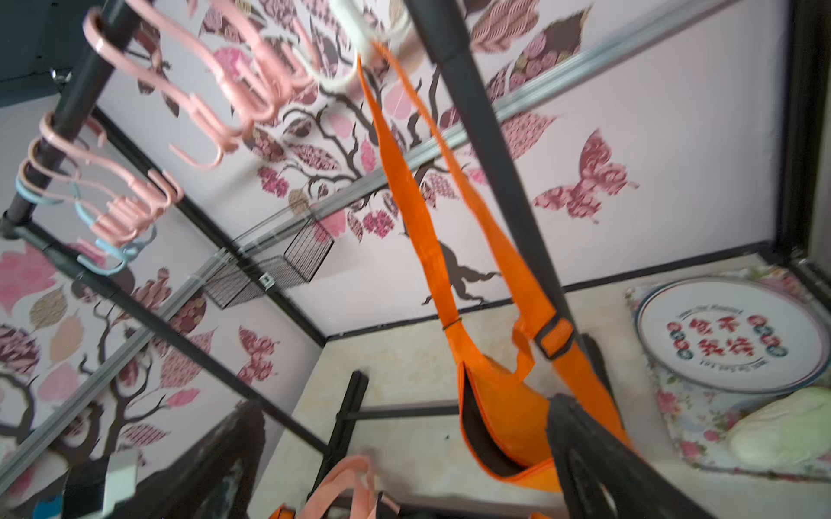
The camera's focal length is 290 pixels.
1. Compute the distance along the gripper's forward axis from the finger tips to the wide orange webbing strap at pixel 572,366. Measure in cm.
8.7 cm
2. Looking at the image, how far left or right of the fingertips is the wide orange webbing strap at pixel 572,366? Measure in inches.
right 4.6 in
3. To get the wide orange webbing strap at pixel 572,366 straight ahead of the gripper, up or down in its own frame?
down
